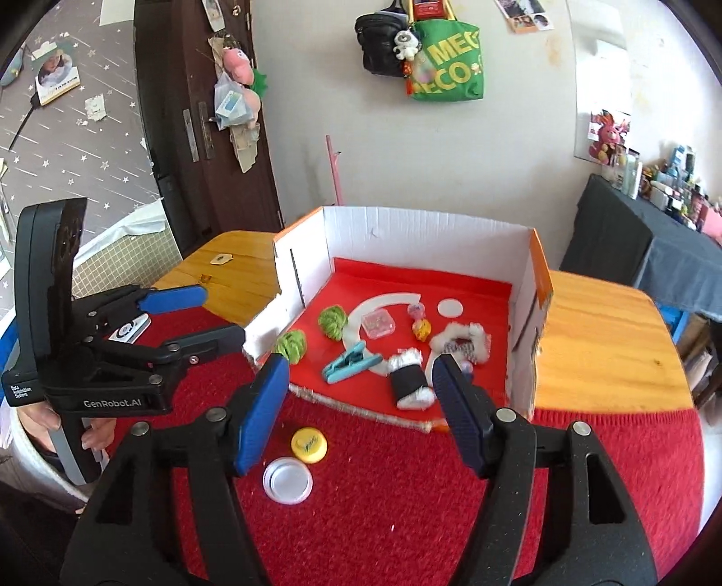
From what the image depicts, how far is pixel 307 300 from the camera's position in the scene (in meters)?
0.38

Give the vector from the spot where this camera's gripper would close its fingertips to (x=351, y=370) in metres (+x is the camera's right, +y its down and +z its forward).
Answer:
(-0.008, 0.045, 0.136)

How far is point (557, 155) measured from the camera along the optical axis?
0.92 meters

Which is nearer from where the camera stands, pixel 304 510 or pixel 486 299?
pixel 304 510

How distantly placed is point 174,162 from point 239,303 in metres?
2.71

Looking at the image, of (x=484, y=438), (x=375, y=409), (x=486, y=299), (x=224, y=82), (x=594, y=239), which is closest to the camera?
(x=484, y=438)

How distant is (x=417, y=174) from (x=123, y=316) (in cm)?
139.0

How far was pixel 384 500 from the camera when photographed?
0.558 feet

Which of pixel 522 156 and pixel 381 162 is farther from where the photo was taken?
pixel 381 162

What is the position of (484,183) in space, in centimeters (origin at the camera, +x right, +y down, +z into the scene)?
(60.5, -50.3, 117.8)

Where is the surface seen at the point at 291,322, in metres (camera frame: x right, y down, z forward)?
(-0.086, 0.045, 0.348)

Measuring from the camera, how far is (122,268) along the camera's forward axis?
90.0 cm

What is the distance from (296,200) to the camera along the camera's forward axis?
1.76m

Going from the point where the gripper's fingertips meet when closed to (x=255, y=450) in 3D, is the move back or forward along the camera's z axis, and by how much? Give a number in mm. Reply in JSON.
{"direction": "back", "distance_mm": 59}

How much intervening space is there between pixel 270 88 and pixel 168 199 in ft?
5.19

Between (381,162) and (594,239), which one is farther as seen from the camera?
(381,162)

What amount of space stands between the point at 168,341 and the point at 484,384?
0.26 metres

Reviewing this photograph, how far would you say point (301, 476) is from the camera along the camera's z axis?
188mm

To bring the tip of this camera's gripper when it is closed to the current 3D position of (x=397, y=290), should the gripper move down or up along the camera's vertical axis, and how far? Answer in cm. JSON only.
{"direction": "up", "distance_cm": 3.3}

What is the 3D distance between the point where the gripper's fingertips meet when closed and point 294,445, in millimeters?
137

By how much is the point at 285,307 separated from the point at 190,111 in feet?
3.38

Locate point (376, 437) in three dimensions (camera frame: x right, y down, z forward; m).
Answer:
(0.015, 0.131, 0.219)

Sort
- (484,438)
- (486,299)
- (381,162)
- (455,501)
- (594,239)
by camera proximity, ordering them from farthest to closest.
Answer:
(381,162) > (594,239) > (486,299) > (455,501) > (484,438)

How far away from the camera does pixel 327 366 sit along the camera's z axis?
0.27 m

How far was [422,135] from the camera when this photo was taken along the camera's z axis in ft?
3.86

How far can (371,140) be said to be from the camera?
1.31 meters

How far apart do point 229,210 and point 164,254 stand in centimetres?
39.3
